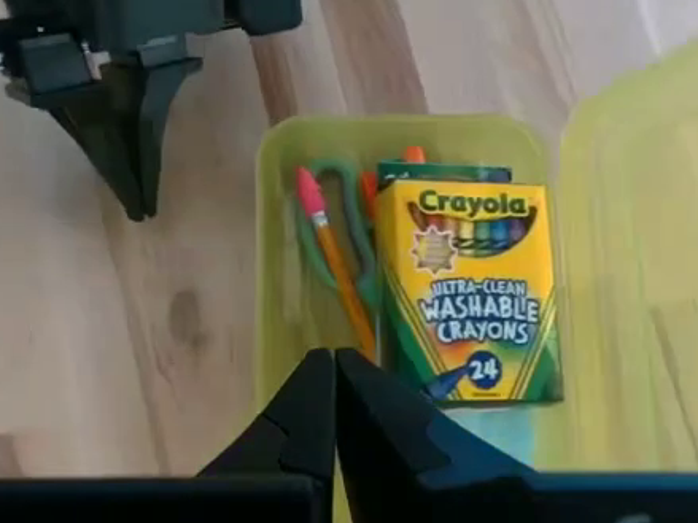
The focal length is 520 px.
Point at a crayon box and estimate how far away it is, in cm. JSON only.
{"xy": [468, 342], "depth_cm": 22.9}
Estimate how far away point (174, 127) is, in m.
0.280
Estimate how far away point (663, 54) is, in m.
0.288
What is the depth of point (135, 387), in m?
0.262
